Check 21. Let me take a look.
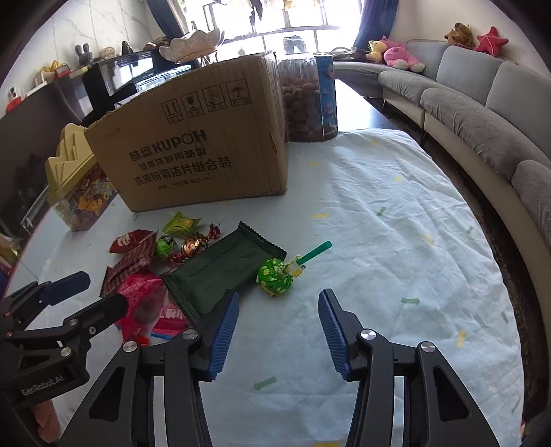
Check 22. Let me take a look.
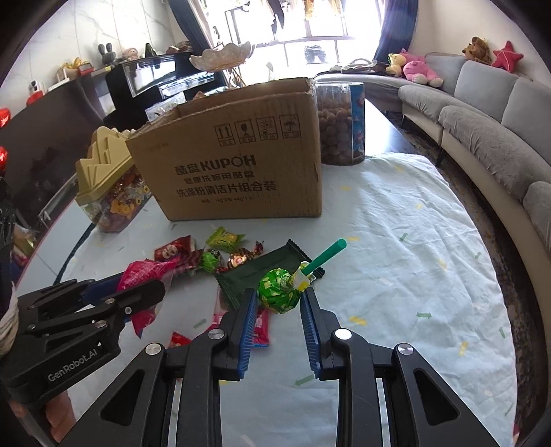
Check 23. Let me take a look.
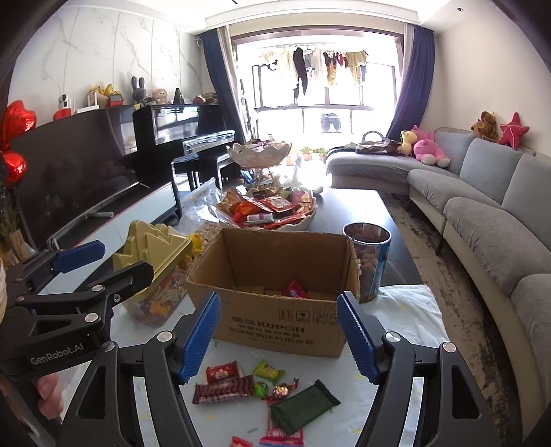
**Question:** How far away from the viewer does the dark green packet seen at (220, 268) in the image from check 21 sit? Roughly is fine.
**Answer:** 15 centimetres or so.

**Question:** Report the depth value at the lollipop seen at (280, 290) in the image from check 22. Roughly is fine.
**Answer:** About 11 centimetres.

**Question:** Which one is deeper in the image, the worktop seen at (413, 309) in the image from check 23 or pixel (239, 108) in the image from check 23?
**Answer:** Pixel (239, 108) in the image from check 23.

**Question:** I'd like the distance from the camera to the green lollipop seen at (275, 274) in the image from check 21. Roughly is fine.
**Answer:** 14 centimetres or so.

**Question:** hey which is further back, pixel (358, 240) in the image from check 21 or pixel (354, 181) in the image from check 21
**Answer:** I think pixel (354, 181) in the image from check 21.

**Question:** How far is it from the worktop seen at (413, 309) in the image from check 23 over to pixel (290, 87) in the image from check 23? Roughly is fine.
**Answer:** Roughly 362 centimetres.

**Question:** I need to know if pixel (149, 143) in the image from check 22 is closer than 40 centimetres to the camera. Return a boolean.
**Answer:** True

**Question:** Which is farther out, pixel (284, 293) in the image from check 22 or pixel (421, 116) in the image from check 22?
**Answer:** Pixel (421, 116) in the image from check 22 lies farther out.

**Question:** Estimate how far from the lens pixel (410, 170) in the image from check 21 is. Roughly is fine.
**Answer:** Estimated at 23 centimetres.

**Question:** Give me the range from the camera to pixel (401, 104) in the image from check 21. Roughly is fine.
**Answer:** That's 106 centimetres.

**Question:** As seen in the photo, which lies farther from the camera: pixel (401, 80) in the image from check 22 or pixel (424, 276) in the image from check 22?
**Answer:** Pixel (401, 80) in the image from check 22, I'd say.

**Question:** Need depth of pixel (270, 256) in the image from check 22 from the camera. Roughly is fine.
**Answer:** Pixel (270, 256) in the image from check 22 sits about 21 centimetres away.

